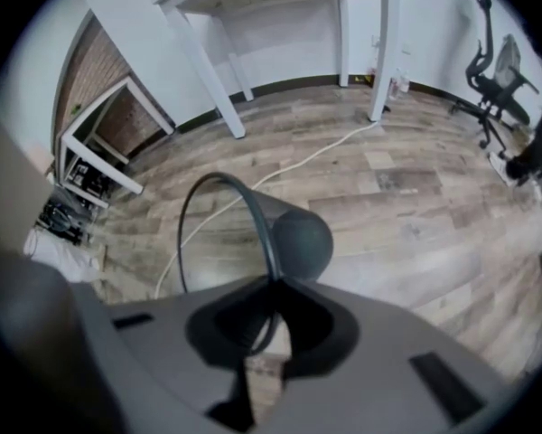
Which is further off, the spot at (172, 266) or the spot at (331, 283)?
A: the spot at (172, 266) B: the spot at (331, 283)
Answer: A
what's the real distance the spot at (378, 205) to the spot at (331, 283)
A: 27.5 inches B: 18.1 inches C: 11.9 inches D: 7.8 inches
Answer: C
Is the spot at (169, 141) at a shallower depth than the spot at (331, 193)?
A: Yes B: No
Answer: B
